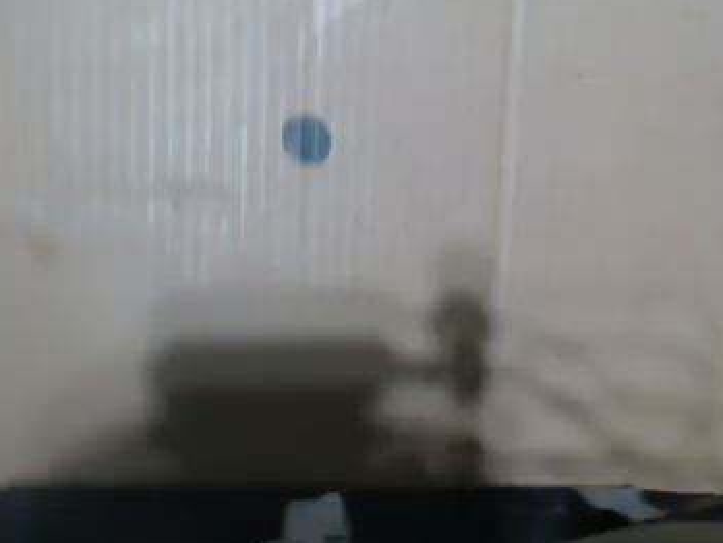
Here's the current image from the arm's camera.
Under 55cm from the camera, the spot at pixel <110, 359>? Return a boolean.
true
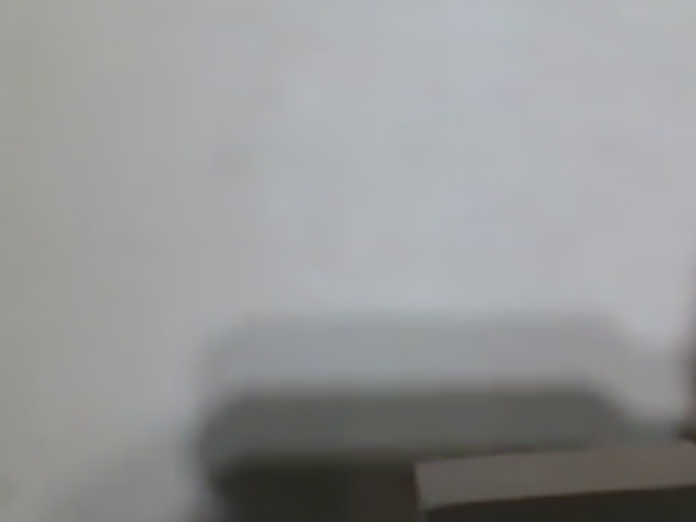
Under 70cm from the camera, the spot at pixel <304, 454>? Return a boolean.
true
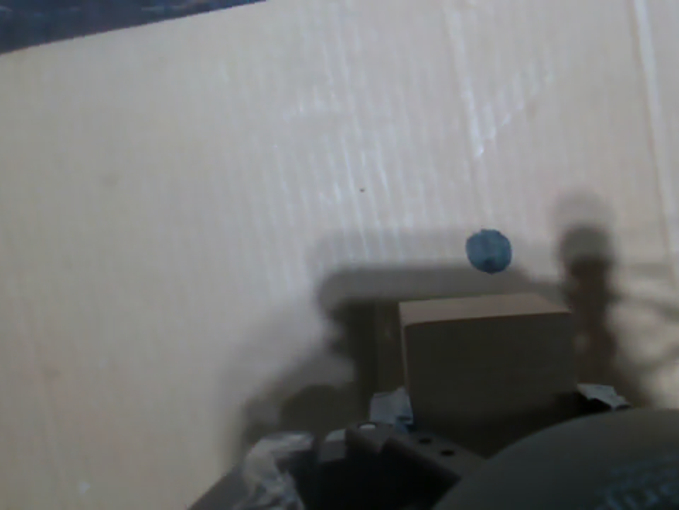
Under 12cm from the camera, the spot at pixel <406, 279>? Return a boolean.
false
